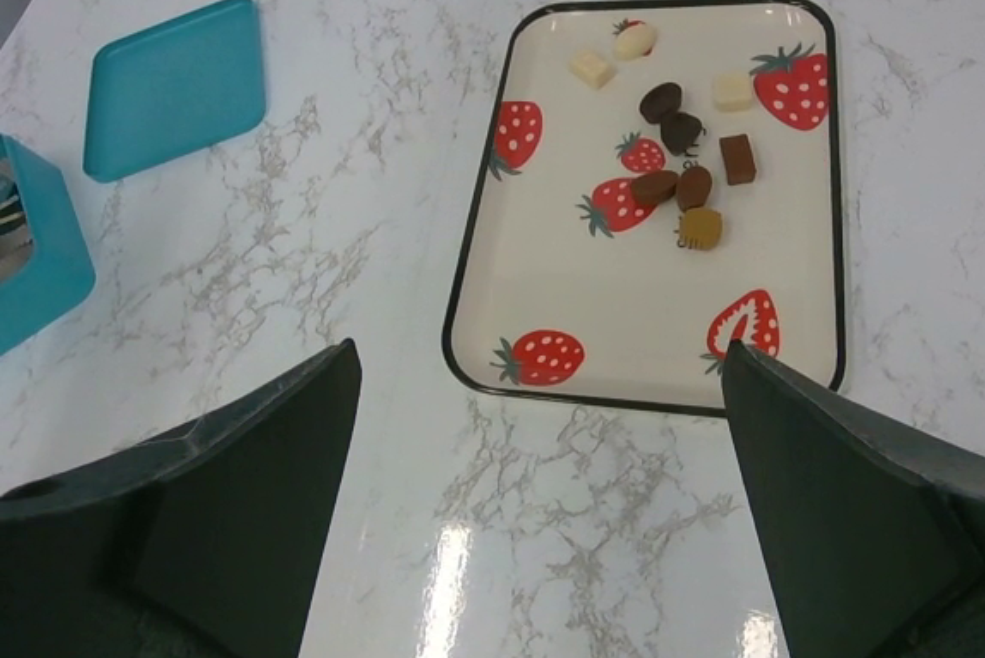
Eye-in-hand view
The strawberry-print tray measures 267 mm across.
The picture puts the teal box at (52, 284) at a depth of 547 mm.
